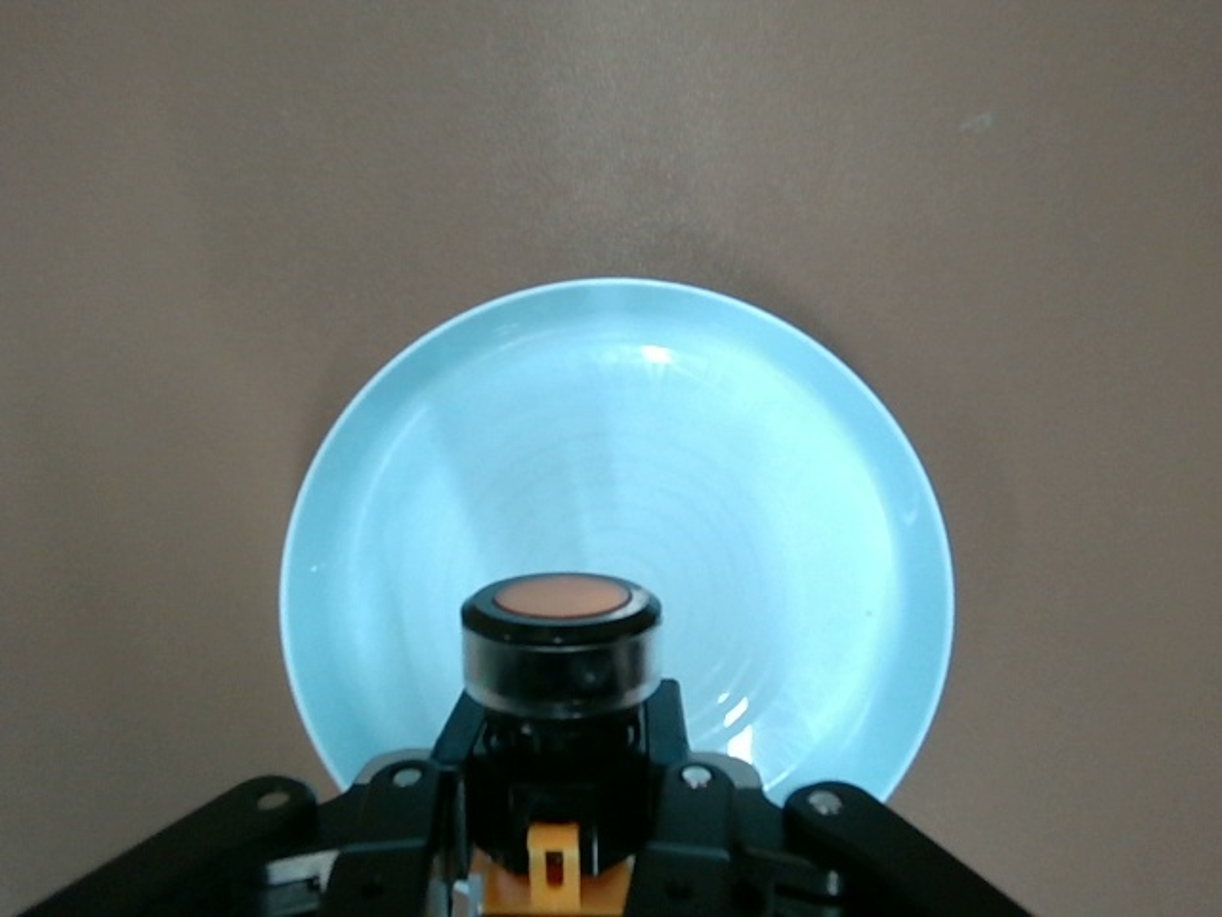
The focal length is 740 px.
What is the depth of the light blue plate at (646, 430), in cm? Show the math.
Actual size ≈ 17.8 cm
Edge pixels: (291, 525), (947, 548)
Size in pixels = √((947 − 291)² + (548 − 525)²) = 656 px
Depth = focal length × actual size ÷ size in pixels = 740 × 17.8 ÷ 656 = 20.1 cm
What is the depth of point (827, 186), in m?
0.207
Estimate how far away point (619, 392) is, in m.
0.210
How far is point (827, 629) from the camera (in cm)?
21.8
